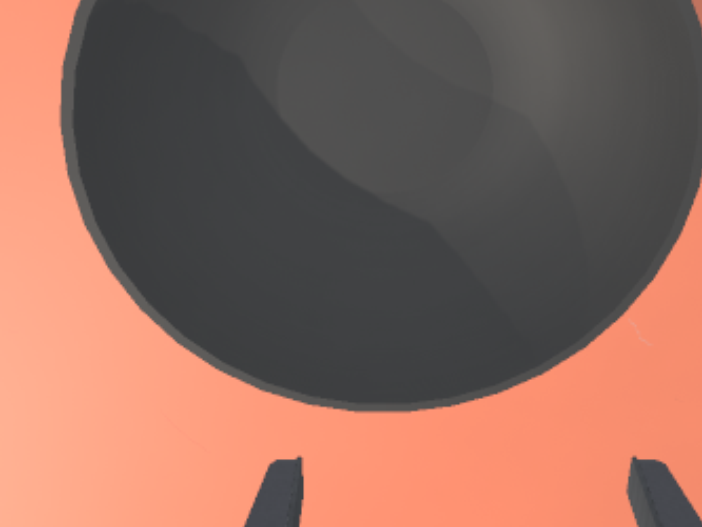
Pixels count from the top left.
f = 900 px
| lens-to-bowl at (384, 104) distance | 265mm |
| closer one (point (11, 45), point (665, 357)) | point (11, 45) |
| measured depth of point (593, 28) | 237mm |
| true distance point (304, 49) to the bowl at (384, 104) | 28mm |
| point (182, 13) depth (from camera) | 238mm |
